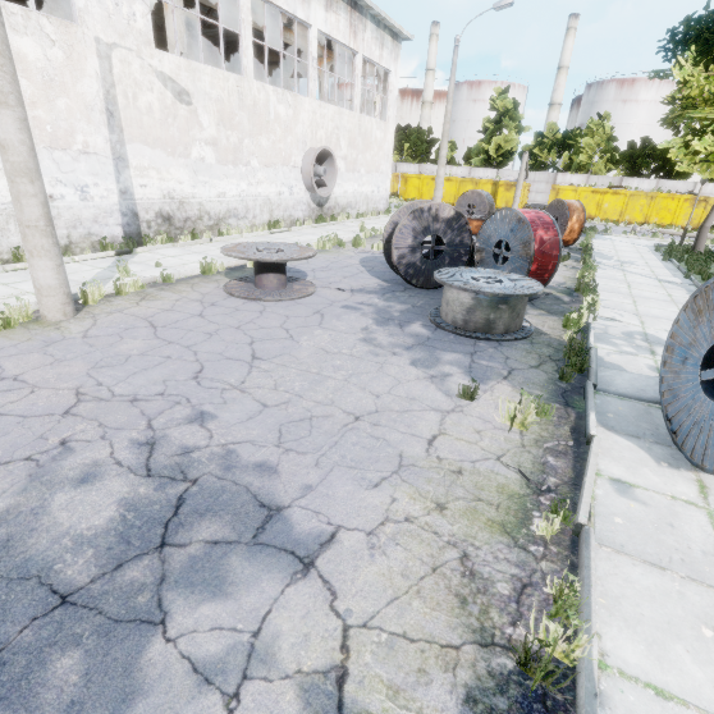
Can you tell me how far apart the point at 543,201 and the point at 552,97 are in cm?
3389

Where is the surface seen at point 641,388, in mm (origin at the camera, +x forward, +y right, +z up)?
(5790, 4148, -452)

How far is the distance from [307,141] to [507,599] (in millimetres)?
19714

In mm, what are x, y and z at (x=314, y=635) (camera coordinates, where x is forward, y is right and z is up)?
(2591, -261, -1730)

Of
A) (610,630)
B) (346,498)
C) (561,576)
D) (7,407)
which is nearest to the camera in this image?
(610,630)

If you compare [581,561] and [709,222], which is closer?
[581,561]

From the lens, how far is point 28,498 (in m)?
3.51

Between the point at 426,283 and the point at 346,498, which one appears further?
the point at 426,283

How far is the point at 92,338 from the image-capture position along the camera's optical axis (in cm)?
650

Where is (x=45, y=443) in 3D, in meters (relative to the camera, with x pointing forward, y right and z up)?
(4.16, -3.04, -0.84)

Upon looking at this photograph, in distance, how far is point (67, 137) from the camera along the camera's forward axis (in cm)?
1048

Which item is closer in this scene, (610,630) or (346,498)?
(610,630)

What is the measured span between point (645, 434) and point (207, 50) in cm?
3610

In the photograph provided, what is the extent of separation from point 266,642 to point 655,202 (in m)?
39.9

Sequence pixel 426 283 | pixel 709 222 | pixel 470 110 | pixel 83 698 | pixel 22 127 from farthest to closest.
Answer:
pixel 470 110 > pixel 709 222 > pixel 426 283 > pixel 22 127 > pixel 83 698

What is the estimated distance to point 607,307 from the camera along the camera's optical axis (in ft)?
31.2

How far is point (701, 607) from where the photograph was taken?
2832 mm

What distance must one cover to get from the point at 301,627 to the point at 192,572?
2.90 ft

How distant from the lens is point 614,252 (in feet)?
59.6

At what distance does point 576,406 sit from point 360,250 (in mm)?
10843

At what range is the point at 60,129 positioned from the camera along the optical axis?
1032 cm

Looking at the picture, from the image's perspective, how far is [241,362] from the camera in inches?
236

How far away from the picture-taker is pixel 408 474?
398 centimetres
